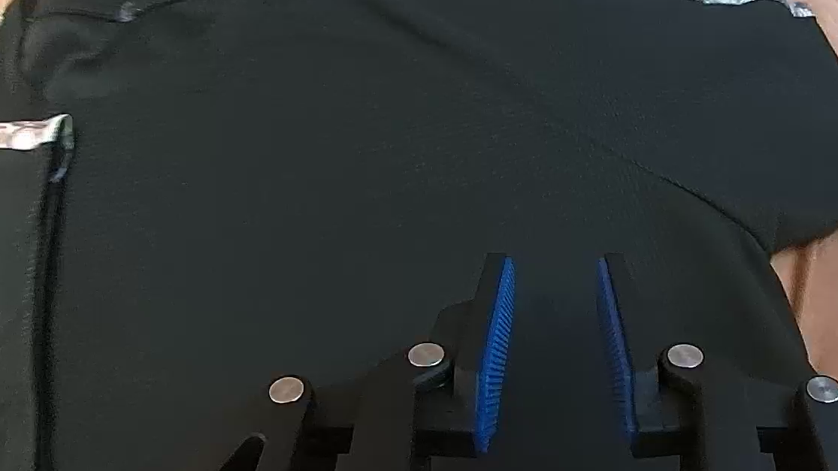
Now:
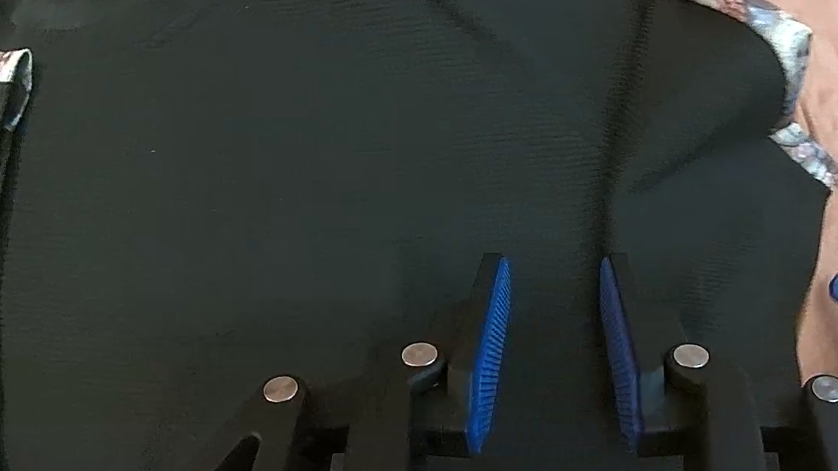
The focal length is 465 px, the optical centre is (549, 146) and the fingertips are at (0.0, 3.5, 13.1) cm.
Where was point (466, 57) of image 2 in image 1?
[445, 71]
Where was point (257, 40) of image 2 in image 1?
[264, 85]
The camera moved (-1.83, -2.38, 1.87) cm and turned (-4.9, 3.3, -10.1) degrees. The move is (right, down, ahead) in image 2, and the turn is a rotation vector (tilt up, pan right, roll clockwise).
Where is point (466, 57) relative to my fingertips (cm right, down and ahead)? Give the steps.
Match in image 1: (445, 71)
Lens distortion: small
With the camera's turn undone = (445, 71) rotated by (4.9, -3.3, 10.1) degrees = (433, 8)
Disparity in y = 8 - 57 = -49 px
Pixels from centre = 8 - 146 = -138 px
Depth = (focal length · move down - pixels from centre · move ahead) / disparity = (465 · (-2.38) - (-138) · 1.87) / (-49) = (-1106.7 - (-258.06)) / (-49) = -848.64 / (-49) = 17.3 cm
Right of the camera = (x - centre x) · depth / focal length = (466 - 549) · 17.3 / 465 = -3.1 cm
Down from the camera = (y - centre y) · depth / focal length = (57 - 146) · 17.3 / 465 = -3.3 cm
Offset = (right, down, depth) - fingertips = (-3.1, -3.3, 17.3) - (0.0, 3.5, 13.1) = (-3.1, -6.8, 4.2) cm
Would the fingertips close on that exact spot? no
